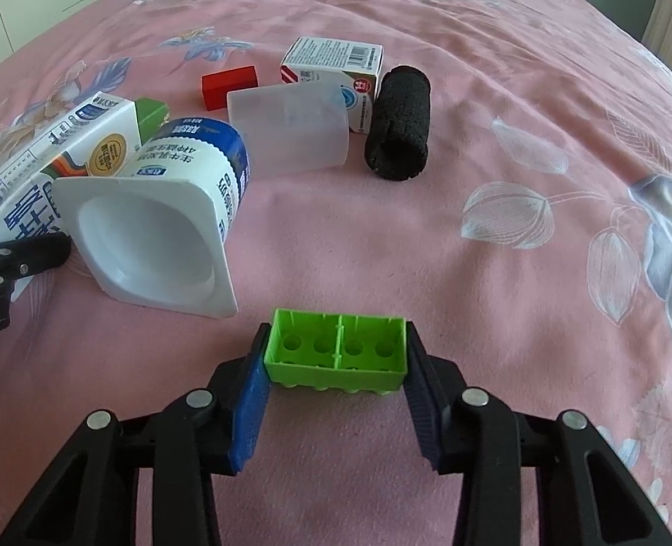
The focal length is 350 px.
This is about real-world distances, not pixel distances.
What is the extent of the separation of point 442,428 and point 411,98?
0.162m

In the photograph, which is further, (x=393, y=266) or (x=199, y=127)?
(x=393, y=266)

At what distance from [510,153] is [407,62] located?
12.8 centimetres

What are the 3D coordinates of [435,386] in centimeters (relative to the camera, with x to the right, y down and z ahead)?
(2.6, 2.9, 8.3)

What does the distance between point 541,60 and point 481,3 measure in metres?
0.291

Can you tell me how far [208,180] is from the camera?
4.07 inches

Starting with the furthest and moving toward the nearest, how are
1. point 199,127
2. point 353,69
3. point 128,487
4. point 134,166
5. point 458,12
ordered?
point 458,12 → point 353,69 → point 199,127 → point 134,166 → point 128,487

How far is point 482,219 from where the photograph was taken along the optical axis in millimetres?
151

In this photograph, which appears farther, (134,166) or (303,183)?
(303,183)

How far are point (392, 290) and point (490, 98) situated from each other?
7.31 inches

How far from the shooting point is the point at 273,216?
154 millimetres

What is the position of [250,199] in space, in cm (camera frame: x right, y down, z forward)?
(-4.1, -3.5, 15.9)

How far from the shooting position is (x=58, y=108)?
8.76 inches

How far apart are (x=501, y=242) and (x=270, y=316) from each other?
105mm

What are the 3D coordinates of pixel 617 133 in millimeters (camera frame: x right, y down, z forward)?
(239, -113, 201)

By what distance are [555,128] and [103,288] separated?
0.986 feet

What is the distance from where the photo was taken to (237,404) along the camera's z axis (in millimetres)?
77

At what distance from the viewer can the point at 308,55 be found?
170 millimetres

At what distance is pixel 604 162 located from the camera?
189 mm

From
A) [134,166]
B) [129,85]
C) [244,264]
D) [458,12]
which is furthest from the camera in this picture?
[458,12]

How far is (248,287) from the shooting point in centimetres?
13.3

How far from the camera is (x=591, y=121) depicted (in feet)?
0.689

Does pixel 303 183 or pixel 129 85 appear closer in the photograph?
pixel 303 183
